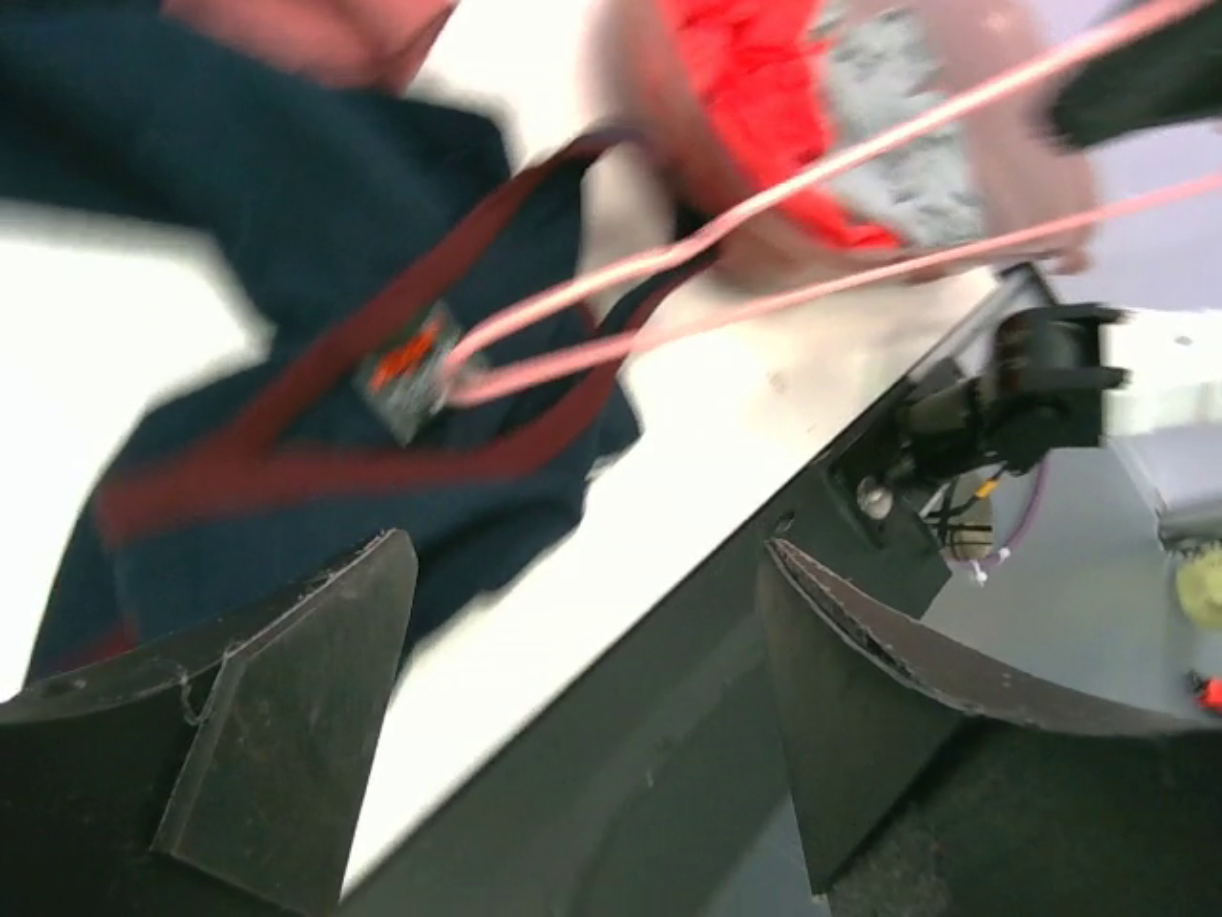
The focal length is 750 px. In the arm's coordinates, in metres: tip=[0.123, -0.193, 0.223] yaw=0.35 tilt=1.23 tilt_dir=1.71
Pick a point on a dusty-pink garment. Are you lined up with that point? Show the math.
Dusty-pink garment: pixel (346, 42)
Going straight down, the gripper lands at: (345, 625)
Gap right in the image ≈ -0.037 m
Gap up in the image ≈ 0.281 m
Image right, in the arm's axes = (cos(yaw), sin(yaw)) = (cos(0.35), sin(0.35)) = (0.939, 0.343)
Image up, in the arm's axes = (-sin(yaw), cos(yaw)) = (-0.343, 0.939)
Move = gap right × image right + gap up × image up = -0.037 × (0.939, 0.343) + 0.281 × (-0.343, 0.939) = (-0.131, 0.251) m
New position = tip + move = (0.123, -0.193) + (-0.131, 0.251) = (-0.008, 0.058) m
Distance to move = √((-0.131)² + 0.251²) = 0.283 m
Lined up (within 0.02 m)? 0.283 ≥ 0.02, so no
